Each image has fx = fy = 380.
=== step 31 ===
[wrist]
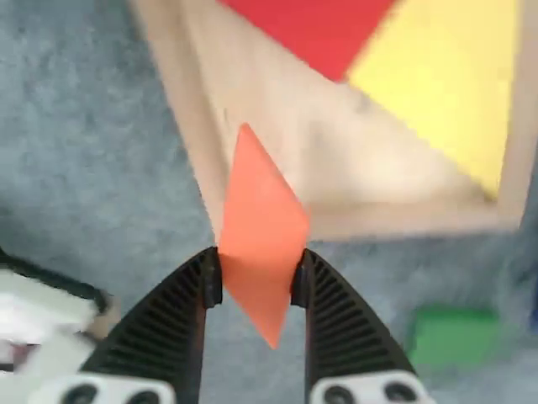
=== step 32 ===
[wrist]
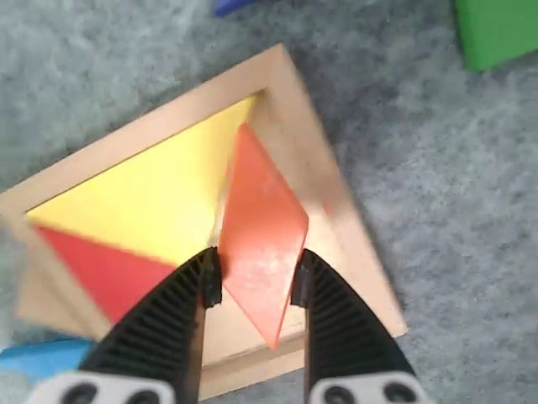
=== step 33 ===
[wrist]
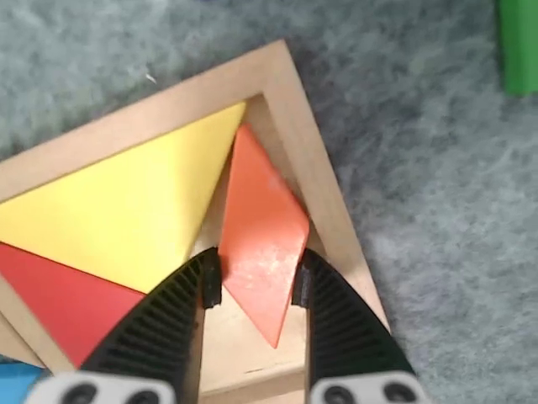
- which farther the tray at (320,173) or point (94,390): the tray at (320,173)
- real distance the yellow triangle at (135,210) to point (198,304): 4.0 centimetres
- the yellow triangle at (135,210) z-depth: 12.3 centimetres
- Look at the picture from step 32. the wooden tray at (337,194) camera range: 14.5 centimetres
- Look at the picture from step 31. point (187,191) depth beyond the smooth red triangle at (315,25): 4.7 centimetres
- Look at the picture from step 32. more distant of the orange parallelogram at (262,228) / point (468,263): point (468,263)
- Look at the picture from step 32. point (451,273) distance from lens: 15.6 centimetres
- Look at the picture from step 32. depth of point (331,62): 13.1 centimetres
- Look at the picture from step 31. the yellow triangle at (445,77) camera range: 13.1 centimetres
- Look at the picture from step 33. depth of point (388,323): 14.1 centimetres
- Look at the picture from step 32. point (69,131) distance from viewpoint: 16.0 centimetres
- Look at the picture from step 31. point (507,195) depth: 15.2 centimetres
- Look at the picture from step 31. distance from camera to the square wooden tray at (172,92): 13.6 centimetres
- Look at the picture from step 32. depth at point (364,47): 12.7 centimetres
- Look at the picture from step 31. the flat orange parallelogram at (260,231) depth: 11.8 centimetres
